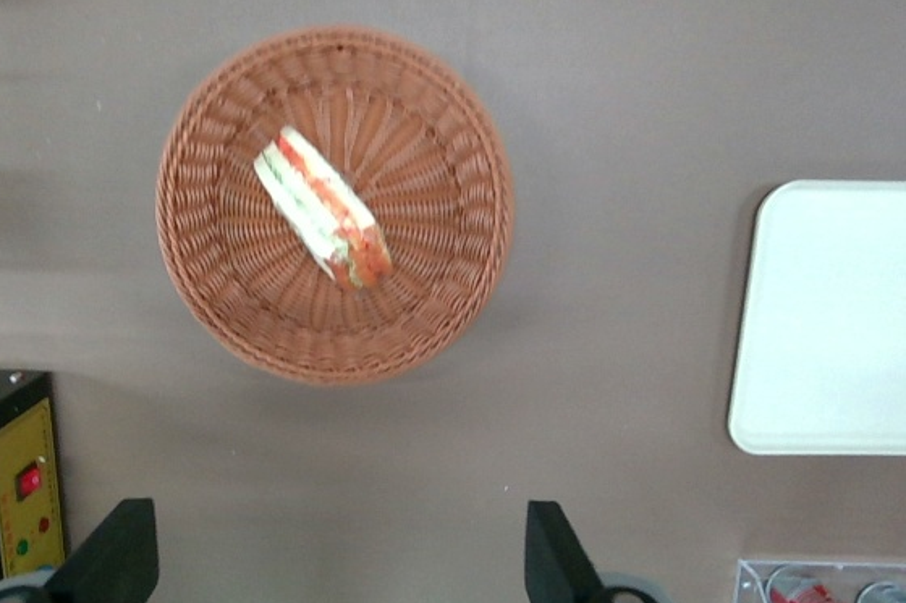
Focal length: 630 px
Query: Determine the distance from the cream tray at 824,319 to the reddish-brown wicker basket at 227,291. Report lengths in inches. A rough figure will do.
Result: around 22 inches
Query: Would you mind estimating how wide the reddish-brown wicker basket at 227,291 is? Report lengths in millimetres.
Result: around 291 millimetres
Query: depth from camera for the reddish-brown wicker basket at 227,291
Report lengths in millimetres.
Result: around 556 millimetres
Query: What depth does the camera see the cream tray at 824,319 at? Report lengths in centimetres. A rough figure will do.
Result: around 59 centimetres
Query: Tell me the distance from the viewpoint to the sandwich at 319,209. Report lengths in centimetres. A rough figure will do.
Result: around 46 centimetres
